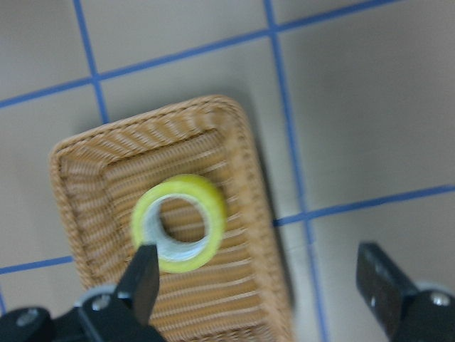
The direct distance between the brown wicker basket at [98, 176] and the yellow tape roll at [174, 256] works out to 15.1cm.
